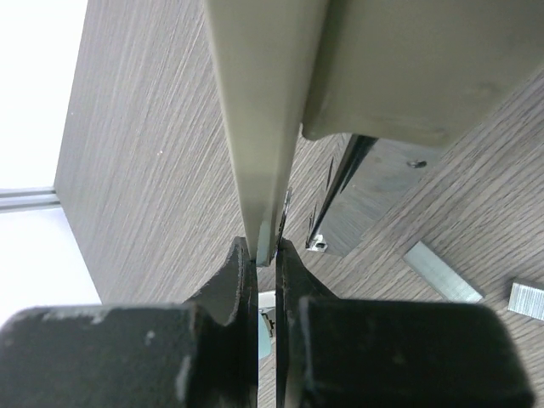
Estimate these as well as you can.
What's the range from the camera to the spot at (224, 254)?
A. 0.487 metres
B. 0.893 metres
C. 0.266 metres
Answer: C.
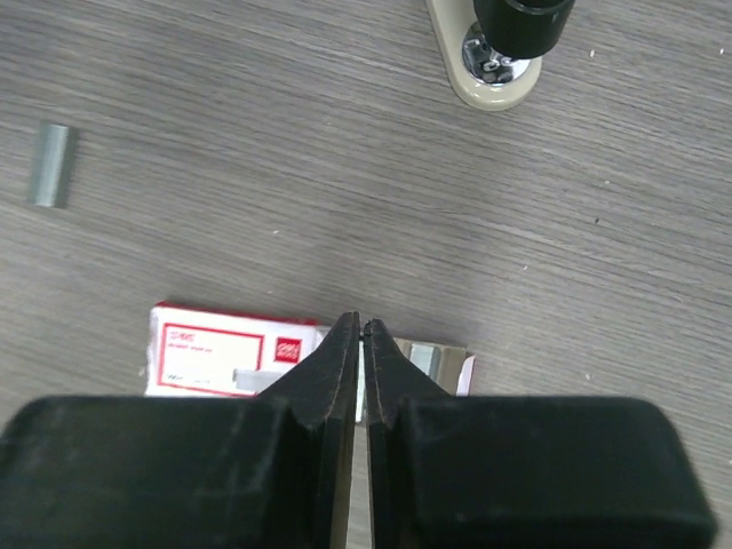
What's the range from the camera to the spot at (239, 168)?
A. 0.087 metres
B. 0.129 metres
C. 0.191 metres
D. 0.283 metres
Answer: C.
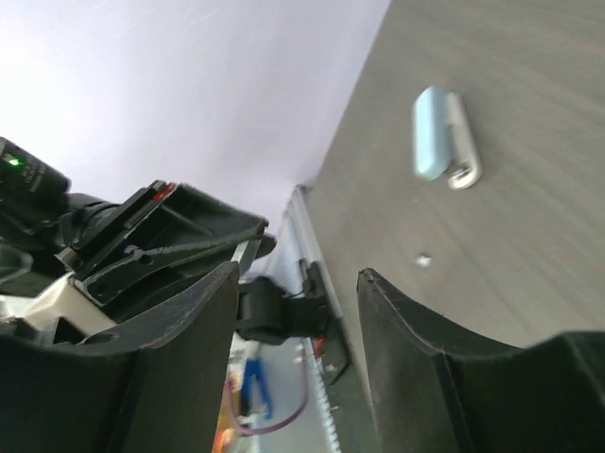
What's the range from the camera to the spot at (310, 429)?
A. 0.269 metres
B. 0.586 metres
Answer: B.
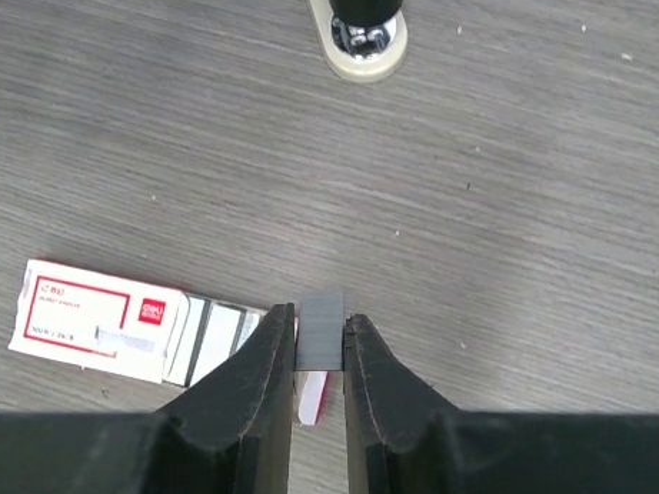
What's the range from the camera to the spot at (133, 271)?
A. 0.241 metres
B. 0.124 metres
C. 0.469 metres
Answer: A.
